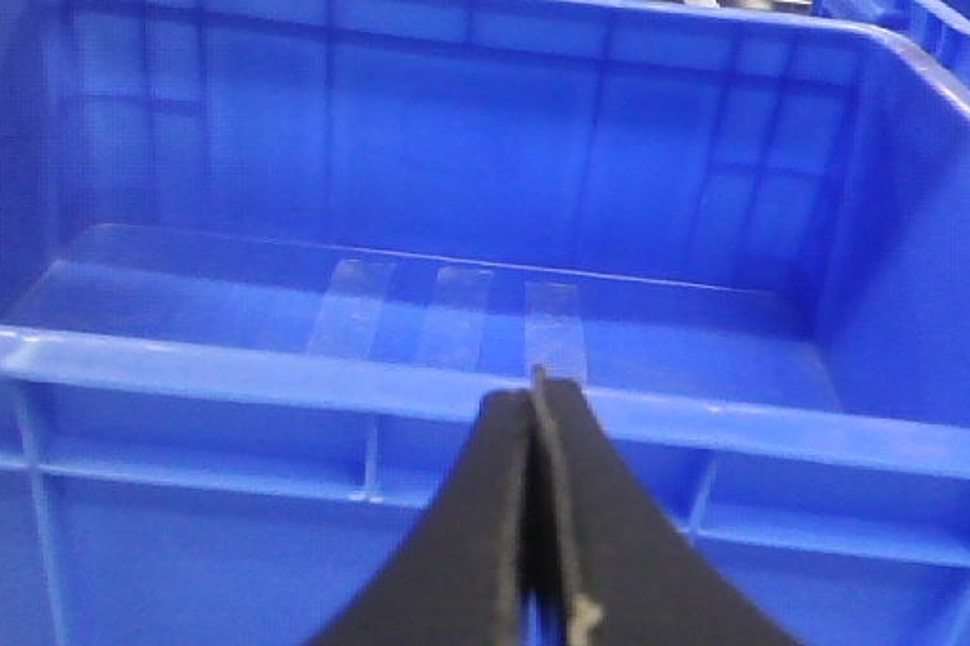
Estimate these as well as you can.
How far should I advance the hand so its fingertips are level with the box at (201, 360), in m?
0.066 meters
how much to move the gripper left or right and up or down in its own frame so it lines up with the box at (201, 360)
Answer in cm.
6.6 centimeters to the left; 2.5 centimeters down
